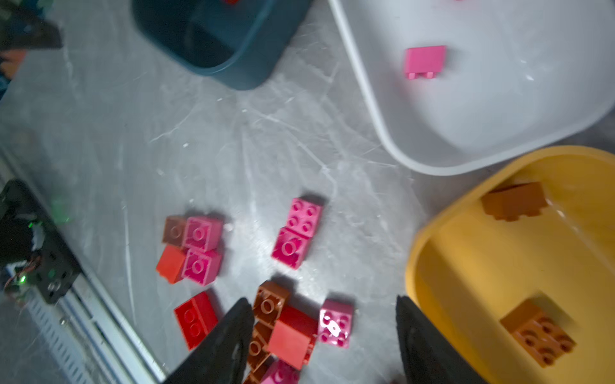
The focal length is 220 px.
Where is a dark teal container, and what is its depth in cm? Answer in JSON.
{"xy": [225, 40], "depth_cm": 28.0}
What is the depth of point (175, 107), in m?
0.297
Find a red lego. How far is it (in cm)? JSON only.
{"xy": [195, 315], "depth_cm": 25.1}
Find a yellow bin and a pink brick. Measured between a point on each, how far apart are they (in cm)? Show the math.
Yellow bin: at (481, 263), depth ≈ 20.3 cm
Pink brick: at (336, 314), depth ≈ 21.6 cm
Offset across the image ≈ 14.5 cm
Depth offset = 21.6 - 20.3 = 1.3 cm
Straight-line distance = sqrt(offset across the image^2 + depth offset^2) = sqrt(14.5^2 + 1.3^2) = 14.6 cm
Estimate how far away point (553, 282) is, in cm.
19.1
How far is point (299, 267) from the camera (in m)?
0.247
